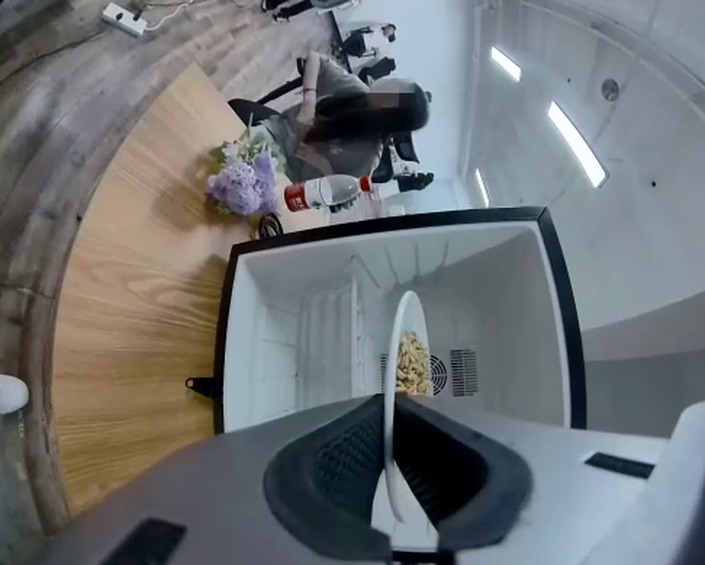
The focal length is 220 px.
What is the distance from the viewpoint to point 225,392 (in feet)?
0.833

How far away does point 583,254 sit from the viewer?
7.009 ft

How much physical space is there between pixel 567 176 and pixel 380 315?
12.947ft

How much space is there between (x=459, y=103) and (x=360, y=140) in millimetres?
5535

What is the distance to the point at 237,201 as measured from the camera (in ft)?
0.946

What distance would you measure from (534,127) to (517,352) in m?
4.687

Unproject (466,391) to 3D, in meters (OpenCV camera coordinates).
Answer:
(0.200, 0.197, 0.332)

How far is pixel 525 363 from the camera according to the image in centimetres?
21.7

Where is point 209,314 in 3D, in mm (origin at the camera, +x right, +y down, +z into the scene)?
(-213, 45, 301)

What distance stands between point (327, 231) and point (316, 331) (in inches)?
8.93

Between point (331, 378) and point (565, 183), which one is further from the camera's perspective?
point (565, 183)

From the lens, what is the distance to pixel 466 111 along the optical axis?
4.004 meters

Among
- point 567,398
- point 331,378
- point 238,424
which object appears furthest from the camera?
point 331,378

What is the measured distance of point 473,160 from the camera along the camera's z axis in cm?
501.4

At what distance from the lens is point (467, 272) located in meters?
0.321

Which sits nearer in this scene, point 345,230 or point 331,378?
point 345,230

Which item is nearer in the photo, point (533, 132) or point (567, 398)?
point (567, 398)

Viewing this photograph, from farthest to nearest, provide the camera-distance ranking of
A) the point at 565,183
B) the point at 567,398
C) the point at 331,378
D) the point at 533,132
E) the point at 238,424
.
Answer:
the point at 533,132, the point at 565,183, the point at 331,378, the point at 238,424, the point at 567,398

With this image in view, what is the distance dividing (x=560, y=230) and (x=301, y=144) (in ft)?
13.394

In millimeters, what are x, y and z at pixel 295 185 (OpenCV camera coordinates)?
(-127, -209, 453)

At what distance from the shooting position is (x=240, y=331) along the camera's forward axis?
0.291 m

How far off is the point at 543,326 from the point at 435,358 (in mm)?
209

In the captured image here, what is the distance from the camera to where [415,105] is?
52.7 cm
